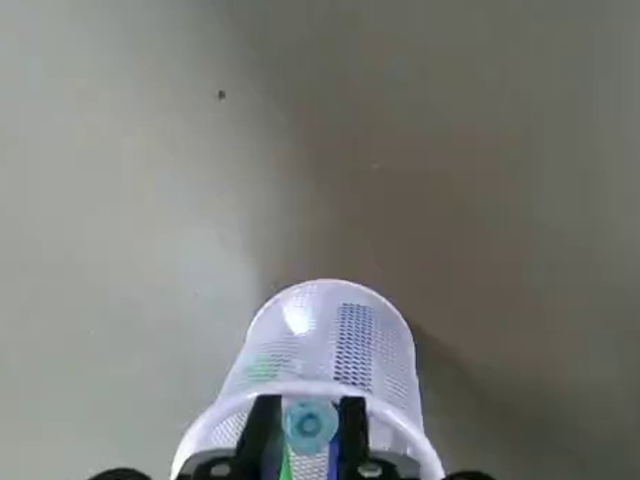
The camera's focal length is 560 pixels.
the spot at [159, 142]/the blue pen near [306, 426] farther from lens: the spot at [159, 142]
nearer item, the pink cup near [326, 353] vs the spot at [379, 290]: the pink cup near [326, 353]
range to the spot at [167, 432]: 29.2 centimeters
the spot at [229, 212] distance from lens: 25.3 centimeters
camera depth of the spot at [310, 307]: 22.8 centimeters
